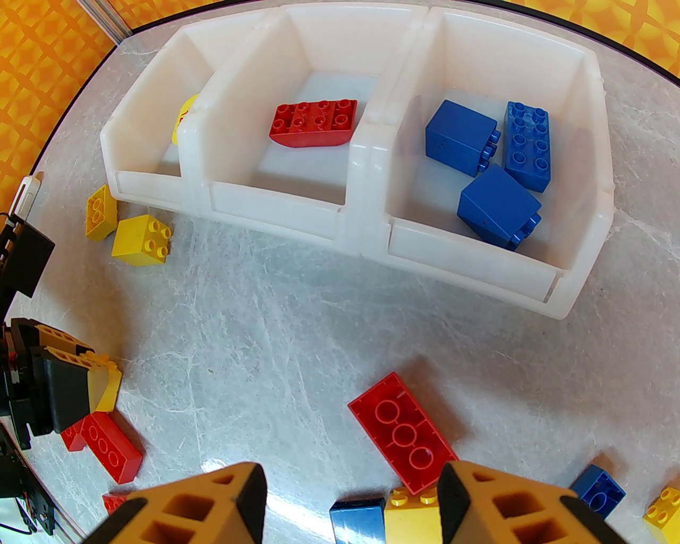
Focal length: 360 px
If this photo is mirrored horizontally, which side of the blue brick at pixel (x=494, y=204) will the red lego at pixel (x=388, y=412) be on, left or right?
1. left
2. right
2
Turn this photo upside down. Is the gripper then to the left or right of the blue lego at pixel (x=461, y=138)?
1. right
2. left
1
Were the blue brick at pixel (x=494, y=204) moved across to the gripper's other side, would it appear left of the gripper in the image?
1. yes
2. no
1
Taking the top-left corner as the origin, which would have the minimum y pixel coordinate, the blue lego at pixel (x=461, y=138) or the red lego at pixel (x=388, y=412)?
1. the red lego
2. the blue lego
2
